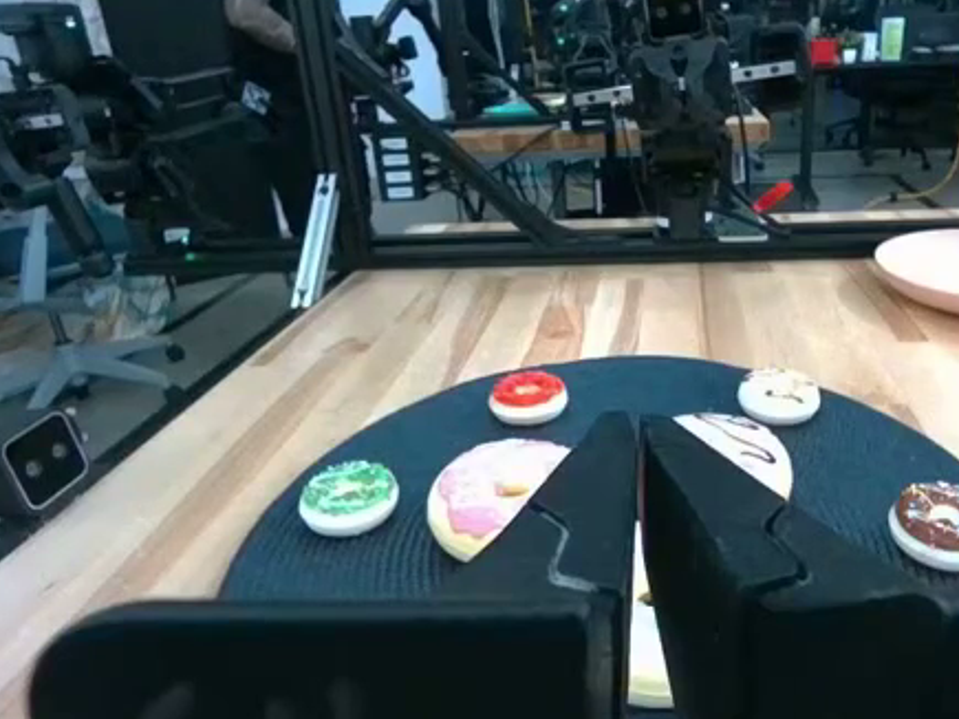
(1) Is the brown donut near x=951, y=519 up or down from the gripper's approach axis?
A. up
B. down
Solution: B. down
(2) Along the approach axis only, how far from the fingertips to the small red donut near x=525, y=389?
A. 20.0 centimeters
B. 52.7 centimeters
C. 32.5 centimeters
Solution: C. 32.5 centimeters
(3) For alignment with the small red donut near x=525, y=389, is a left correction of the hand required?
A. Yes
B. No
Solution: A. Yes
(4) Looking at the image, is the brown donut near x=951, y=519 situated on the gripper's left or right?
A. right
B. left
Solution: A. right
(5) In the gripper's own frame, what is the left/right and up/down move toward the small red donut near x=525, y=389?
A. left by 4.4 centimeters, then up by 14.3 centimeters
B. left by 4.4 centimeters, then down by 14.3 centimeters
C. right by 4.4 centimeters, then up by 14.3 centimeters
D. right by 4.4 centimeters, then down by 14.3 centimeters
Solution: B. left by 4.4 centimeters, then down by 14.3 centimeters
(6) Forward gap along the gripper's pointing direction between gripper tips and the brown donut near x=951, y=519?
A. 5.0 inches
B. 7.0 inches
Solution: B. 7.0 inches
